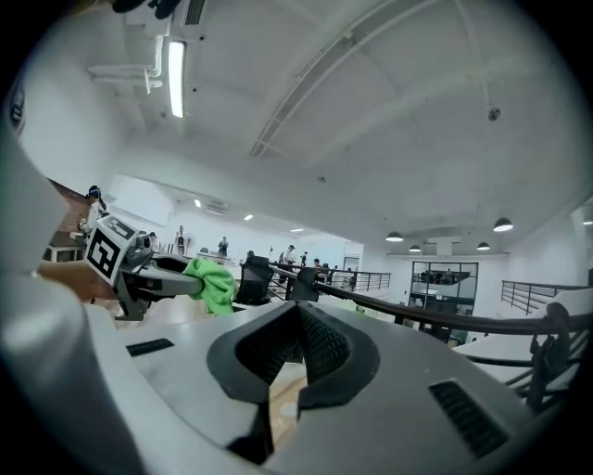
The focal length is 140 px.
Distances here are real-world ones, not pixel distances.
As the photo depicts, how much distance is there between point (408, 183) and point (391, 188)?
480 mm

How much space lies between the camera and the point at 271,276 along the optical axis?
7.049 ft

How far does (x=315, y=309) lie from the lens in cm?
8.9

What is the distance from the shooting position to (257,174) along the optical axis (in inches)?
125.76

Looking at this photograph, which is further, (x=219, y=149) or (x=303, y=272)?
(x=219, y=149)

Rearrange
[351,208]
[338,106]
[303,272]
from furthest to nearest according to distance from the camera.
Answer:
[351,208]
[338,106]
[303,272]

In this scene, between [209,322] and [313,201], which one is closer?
[209,322]

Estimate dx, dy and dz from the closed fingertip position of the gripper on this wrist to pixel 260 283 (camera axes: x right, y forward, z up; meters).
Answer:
(-0.586, 1.976, -0.747)

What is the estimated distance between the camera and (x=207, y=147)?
8.618 feet

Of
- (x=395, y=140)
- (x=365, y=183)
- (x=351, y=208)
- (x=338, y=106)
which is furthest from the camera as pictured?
(x=351, y=208)

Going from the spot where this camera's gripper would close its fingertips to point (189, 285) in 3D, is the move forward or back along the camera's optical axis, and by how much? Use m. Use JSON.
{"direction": "forward", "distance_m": 0.071}

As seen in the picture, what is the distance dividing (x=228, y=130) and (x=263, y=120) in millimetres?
877

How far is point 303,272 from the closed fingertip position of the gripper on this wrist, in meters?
1.35

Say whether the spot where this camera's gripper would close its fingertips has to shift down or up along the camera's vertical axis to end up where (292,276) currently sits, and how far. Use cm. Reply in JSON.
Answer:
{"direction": "down", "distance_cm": 52.6}

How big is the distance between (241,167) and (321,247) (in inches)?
175.94

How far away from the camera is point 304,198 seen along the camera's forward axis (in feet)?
12.21

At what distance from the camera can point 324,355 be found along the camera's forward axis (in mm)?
69

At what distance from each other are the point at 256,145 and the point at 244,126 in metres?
0.51

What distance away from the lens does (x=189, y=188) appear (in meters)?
2.46

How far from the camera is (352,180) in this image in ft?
11.54

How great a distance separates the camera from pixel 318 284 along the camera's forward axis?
1277 millimetres

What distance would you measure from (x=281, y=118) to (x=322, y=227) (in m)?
2.98

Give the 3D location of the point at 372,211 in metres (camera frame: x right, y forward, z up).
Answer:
(2.578, 4.552, 0.753)

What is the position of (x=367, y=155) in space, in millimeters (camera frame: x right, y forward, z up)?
(1518, 2678, 1702)

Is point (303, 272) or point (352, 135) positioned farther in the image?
point (352, 135)

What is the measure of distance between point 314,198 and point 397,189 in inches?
92.96

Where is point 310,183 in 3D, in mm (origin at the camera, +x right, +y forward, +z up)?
(335, 3678, 1343)
